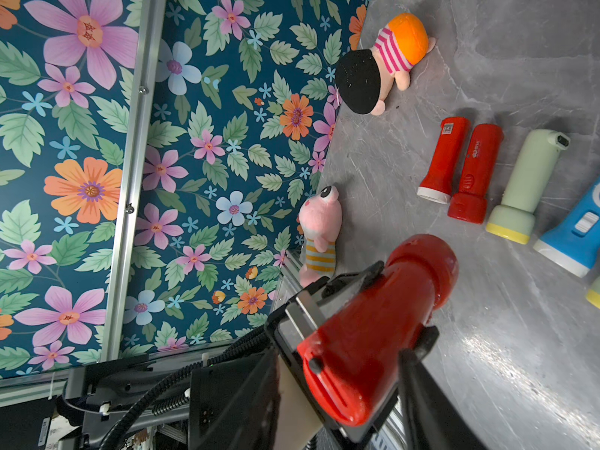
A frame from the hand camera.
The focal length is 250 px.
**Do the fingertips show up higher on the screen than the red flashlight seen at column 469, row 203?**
no

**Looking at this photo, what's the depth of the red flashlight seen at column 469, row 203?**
roughly 32.3 centimeters

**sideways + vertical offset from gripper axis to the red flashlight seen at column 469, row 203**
17.2 centimeters right, 4.0 centimeters down

